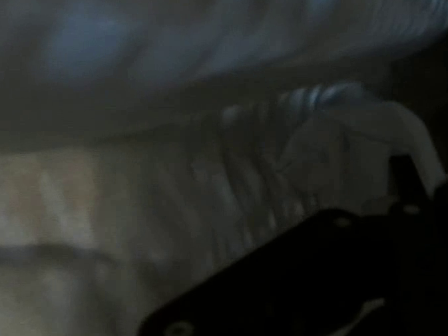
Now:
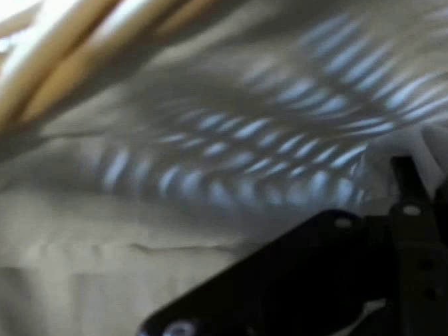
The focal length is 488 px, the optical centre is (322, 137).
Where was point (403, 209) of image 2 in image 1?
on the gripper
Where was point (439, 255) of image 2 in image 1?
on the gripper
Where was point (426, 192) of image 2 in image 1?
on the gripper
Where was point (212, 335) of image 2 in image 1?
on the gripper
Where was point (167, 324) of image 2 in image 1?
on the gripper
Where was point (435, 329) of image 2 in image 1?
on the gripper
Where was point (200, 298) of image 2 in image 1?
on the gripper
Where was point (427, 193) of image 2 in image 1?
on the gripper
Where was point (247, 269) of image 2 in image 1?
on the gripper
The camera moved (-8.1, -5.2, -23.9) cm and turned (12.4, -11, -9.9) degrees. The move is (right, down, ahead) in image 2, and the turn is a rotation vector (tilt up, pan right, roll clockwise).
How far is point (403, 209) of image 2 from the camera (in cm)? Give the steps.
Same point in image 1: it moves with the camera, so can't triangulate
Estimated depth ≈ 12.7 cm
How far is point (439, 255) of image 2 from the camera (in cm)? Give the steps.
Same point in image 1: it moves with the camera, so can't triangulate
Estimated depth ≈ 10.0 cm
